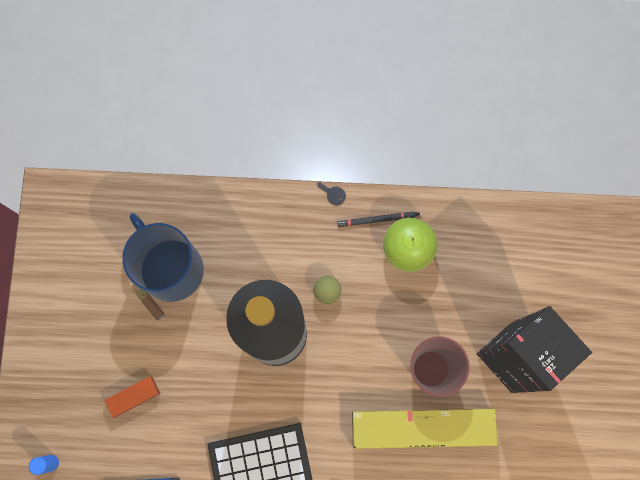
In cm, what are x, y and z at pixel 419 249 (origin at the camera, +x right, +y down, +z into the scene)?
(13.5, 1.3, 114.0)

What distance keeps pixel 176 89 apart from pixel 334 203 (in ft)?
3.486

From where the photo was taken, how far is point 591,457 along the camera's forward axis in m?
1.153

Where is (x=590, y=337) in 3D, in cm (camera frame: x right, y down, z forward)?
(38.1, 13.7, 118.4)

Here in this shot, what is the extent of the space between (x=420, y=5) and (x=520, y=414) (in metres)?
1.337

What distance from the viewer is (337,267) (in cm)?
120.4

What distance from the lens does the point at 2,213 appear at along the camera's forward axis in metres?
1.541

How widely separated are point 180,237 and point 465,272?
1.330ft

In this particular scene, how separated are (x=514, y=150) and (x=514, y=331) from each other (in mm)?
1156

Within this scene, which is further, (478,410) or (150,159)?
(150,159)

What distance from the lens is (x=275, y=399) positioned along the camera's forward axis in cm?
116.9

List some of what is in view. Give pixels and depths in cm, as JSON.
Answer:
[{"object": "pen", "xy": [377, 219], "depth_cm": 120.8}, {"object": "block", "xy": [132, 396], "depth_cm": 115.2}]

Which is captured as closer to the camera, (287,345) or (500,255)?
(287,345)

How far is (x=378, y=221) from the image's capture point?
3.969 feet

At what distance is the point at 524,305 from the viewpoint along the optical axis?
1193mm

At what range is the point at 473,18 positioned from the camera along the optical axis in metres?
2.187

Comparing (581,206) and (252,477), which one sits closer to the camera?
(252,477)

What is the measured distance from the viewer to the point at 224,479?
3.714 feet
